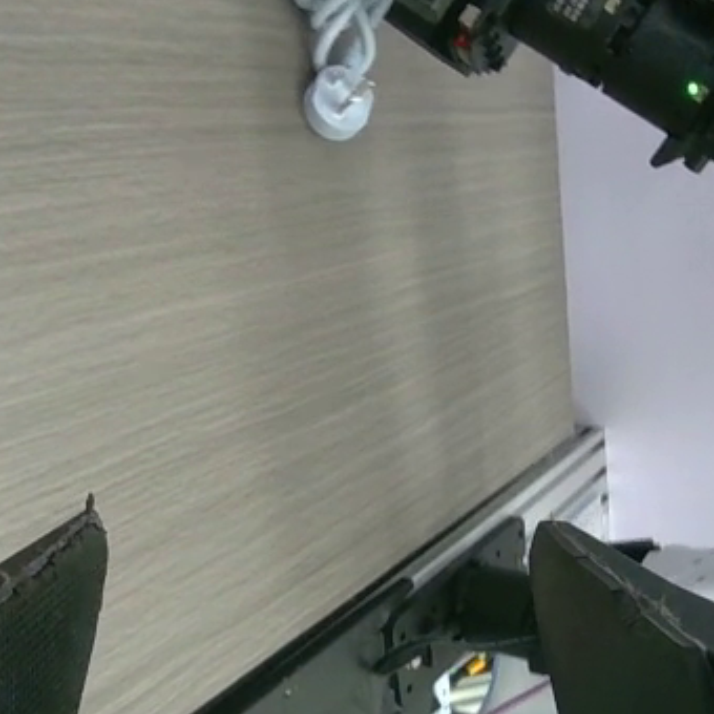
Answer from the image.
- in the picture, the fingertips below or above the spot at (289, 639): above
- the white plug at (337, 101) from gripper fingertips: 36.7 cm
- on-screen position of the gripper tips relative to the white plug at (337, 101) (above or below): below
